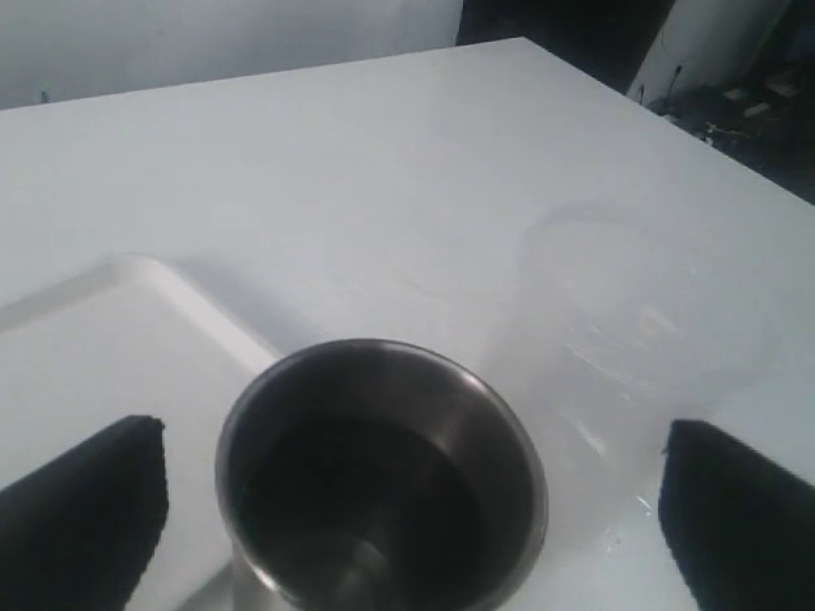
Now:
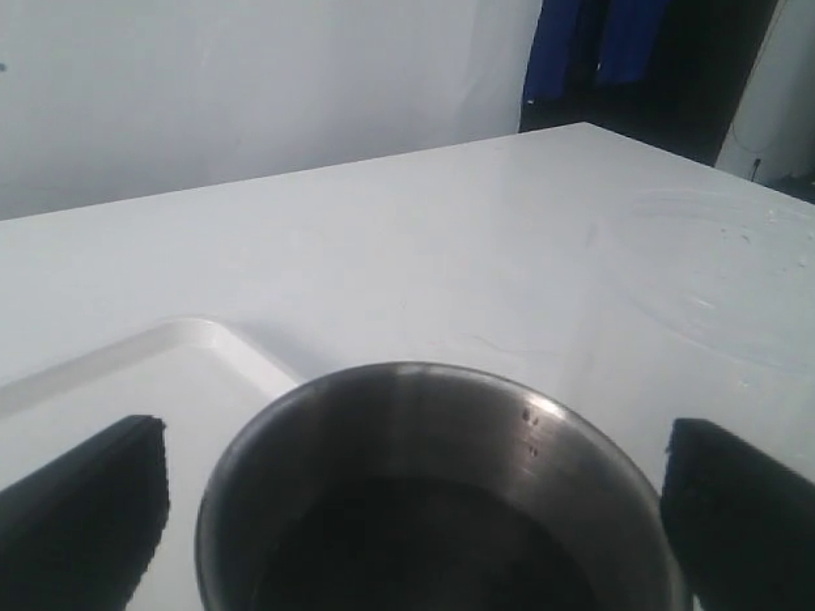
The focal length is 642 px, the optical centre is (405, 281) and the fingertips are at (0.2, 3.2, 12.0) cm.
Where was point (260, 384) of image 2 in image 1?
[206, 326]
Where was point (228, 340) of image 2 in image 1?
[172, 281]
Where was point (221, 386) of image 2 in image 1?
[168, 327]
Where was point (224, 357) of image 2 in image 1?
[168, 297]
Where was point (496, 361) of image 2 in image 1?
[427, 308]
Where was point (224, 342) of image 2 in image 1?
[168, 282]
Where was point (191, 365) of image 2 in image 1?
[137, 304]
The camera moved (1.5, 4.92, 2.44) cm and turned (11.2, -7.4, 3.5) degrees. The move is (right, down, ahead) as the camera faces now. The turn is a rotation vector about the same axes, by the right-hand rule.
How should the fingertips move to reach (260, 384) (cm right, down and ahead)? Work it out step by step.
In image 1: (206, 326)
Lens distortion: small
With the camera's turn undone = (206, 326) rotated by (-11.2, 7.4, -3.5) degrees = (296, 462)
Disparity in y = 462 - 384 = 78 px
Pixels from centre = 462 - 281 = 181 px
Depth = (focal length * move down - pixels from centre * move ahead) / disparity = (642 * 4.92 - 181 * 2.44) / 78 = (3158.64 - 441.64) / 78 = 2717 / 78 = 34.8 cm
Right of the camera = (x - centre x) * depth / focal length = (260 - 405) * 34.8 / 642 = -7.9 cm
Down from the camera = (y - centre y) * depth / focal length = (384 - 281) * 34.8 / 642 = 5.6 cm
Offset = (right, down, depth) - fingertips = (-7.9, 5.6, 34.8) - (0.2, 3.2, 12.0) = (-8.1, 2.4, 22.8) cm
Between the fingers? no
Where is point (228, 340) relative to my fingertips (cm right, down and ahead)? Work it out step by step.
In image 1: (172, 281)
Lens distortion: small
With the camera's turn undone = (172, 281) rotated by (-11.2, 7.4, -3.5) degrees = (263, 417)
Disparity in y = 417 - 340 = 77 px
Pixels from centre = 417 - 281 = 136 px
Depth = (focal length * move down - pixels from centre * move ahead) / disparity = (642 * 4.92 - 136 * 2.44) / 77 = (3158.64 - 331.84) / 77 = 2826.8 / 77 = 36.7 cm
Right of the camera = (x - centre x) * depth / focal length = (228 - 405) * 36.7 / 642 = -10.1 cm
Down from the camera = (y - centre y) * depth / focal length = (340 - 281) * 36.7 / 642 = 3.4 cm
Offset = (right, down, depth) - fingertips = (-10.1, 3.4, 36.7) - (0.2, 3.2, 12.0) = (-10.3, 0.2, 24.7) cm
Between the fingers? no
